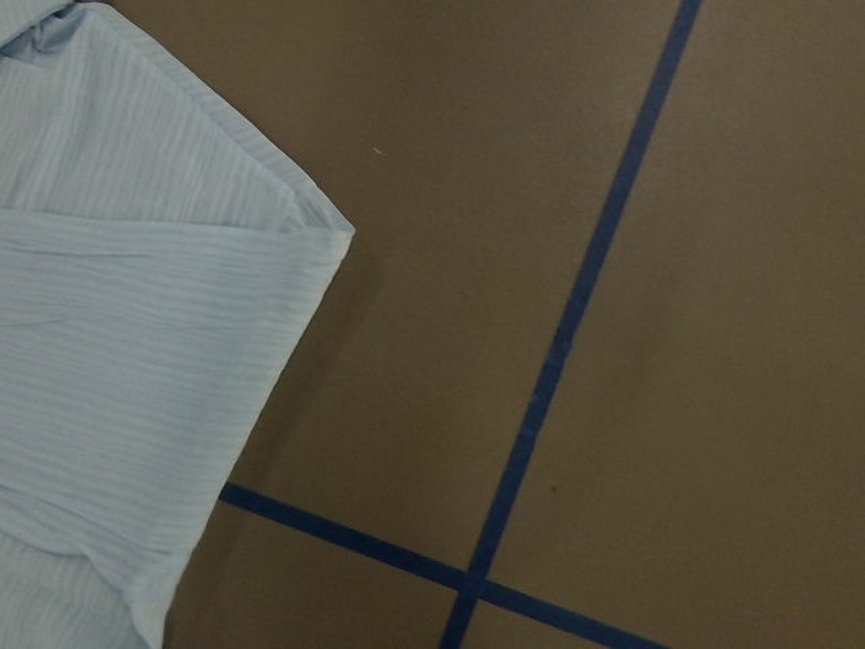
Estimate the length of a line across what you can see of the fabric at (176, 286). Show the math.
Physical size ≈ 25.9 cm
Edges: (176, 61), (176, 583)
Size in the image = 583 - 61 = 522 px
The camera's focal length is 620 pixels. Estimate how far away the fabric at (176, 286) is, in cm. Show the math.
Distance = focal length · physical size / size in the image = 620 · 25.9 / 522 = 30.8 cm
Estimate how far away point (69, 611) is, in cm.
29.6
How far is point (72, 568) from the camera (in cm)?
29.6
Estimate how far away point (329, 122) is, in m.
0.32
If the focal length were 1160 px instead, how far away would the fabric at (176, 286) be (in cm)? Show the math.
Distance = focal length · physical size / size in the image = 1160 · 25.9 / 522 = 57.6 cm
